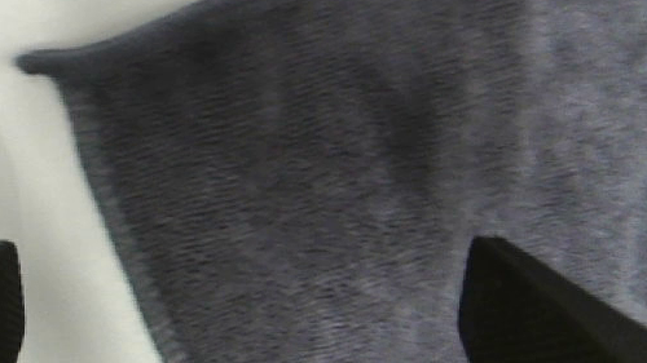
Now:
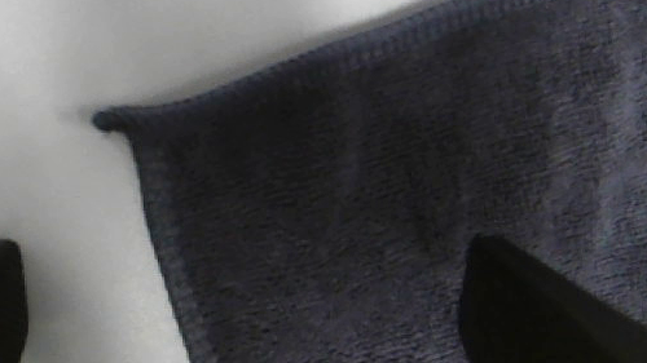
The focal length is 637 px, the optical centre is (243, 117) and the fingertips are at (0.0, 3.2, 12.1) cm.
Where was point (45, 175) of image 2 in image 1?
out of view
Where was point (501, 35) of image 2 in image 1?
out of view
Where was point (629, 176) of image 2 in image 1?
[546, 108]
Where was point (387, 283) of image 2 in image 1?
[318, 216]
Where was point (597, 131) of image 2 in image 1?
[510, 64]
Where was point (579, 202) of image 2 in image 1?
[499, 135]
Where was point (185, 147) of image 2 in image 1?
[110, 89]
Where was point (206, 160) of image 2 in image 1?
[132, 101]
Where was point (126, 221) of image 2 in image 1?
[61, 162]
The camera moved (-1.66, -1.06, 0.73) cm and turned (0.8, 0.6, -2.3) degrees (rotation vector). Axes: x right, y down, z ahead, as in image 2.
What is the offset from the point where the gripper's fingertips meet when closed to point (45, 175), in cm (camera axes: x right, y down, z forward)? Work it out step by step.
In image 1: out of view, so can't triangulate
Depth by eye ≈ 11.8 cm
Right of the camera = (x - centre x) * depth / focal length = (45 - 243) * 11.8 / 637 = -3.7 cm
Down from the camera = (y - centre y) * depth / focal length = (175 - 117) * 11.8 / 637 = 1.1 cm
Offset = (right, down, depth) - fingertips = (-3.7, 1.1, 11.8) - (0.0, 3.2, 12.1) = (-3.7, -2.1, -0.3) cm
Between the fingers? no
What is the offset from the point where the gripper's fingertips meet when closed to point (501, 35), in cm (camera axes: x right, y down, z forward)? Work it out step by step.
In image 1: out of view, so can't triangulate
Depth by eye ≈ 12.8 cm
Right of the camera = (x - centre x) * depth / focal length = (501 - 243) * 12.8 / 637 = 5.2 cm
Down from the camera = (y - centre y) * depth / focal length = (35 - 117) * 12.8 / 637 = -1.6 cm
Offset = (right, down, depth) - fingertips = (5.2, -1.6, 12.8) - (0.0, 3.2, 12.1) = (5.2, -4.8, 0.7) cm
Between the fingers? no
